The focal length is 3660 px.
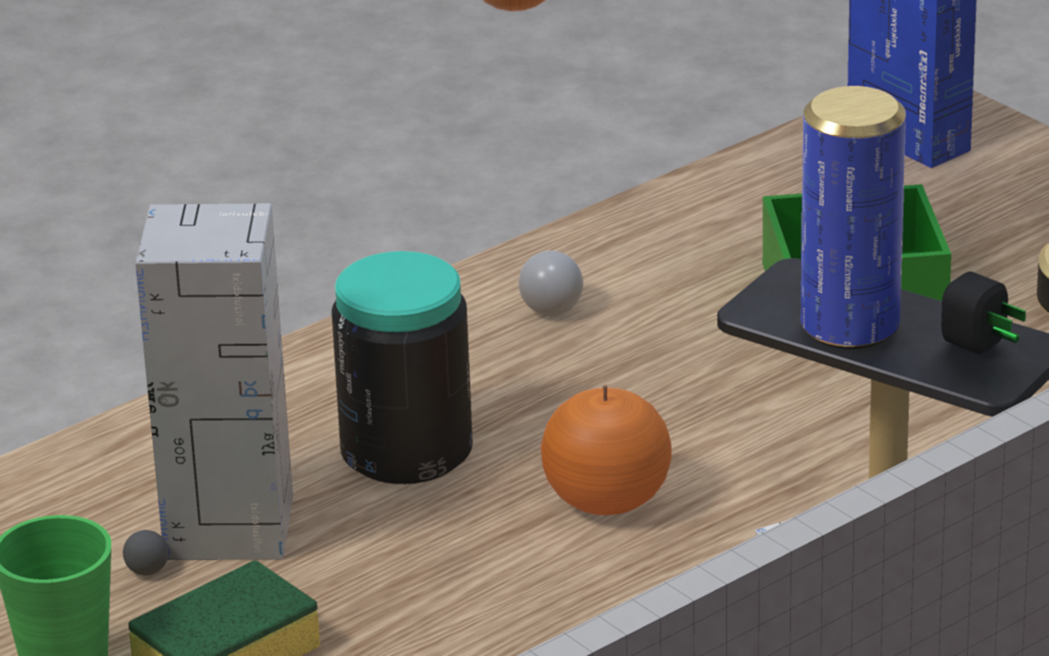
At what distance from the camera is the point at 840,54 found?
433.1 cm

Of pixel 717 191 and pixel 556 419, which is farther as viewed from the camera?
pixel 717 191

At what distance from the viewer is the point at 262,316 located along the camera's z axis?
6.852 feet

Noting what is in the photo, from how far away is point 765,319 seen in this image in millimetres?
1976

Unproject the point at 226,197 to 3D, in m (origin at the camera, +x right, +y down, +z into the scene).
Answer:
(-0.332, -0.146, 4.072)

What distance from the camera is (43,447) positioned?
7.512 feet

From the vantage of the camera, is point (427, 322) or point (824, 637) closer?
point (824, 637)

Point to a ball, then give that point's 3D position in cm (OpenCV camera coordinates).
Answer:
(551, 283), at (1.7, -2.9, 238.3)

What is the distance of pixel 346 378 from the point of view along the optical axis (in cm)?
221.5

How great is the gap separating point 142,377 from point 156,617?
168.9 cm

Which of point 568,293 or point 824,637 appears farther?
point 568,293

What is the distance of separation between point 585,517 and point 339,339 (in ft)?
0.600

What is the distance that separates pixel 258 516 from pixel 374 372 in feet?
0.374

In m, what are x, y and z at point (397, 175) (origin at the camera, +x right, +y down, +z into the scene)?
(-0.143, -0.172, 4.105)

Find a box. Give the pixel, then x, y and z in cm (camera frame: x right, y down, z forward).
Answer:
[215, 380], at (-17.8, 3.0, 211.1)

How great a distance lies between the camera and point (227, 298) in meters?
2.083

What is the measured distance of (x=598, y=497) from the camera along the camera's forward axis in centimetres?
217.2

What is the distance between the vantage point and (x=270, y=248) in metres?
2.117

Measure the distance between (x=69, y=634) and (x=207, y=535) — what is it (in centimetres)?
15.8
